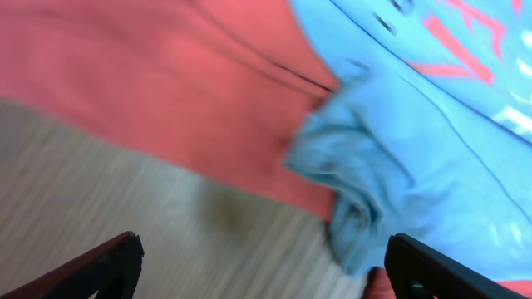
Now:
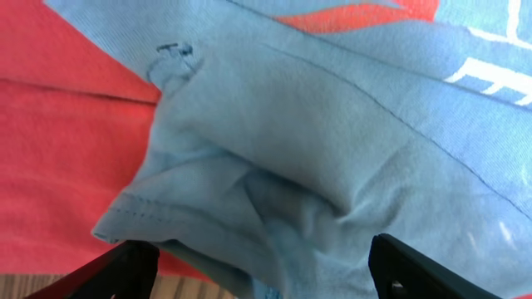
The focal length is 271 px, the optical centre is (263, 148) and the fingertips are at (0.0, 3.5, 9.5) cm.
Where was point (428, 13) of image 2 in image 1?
[488, 78]
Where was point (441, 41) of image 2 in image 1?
[494, 95]
